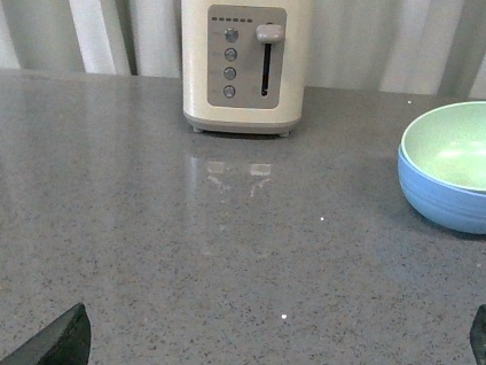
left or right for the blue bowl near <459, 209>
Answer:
Right.
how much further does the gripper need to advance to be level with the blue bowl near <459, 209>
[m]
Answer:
0.255 m.
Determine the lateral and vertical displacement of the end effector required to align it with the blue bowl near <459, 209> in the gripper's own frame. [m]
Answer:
Right by 0.178 m, down by 0.108 m.
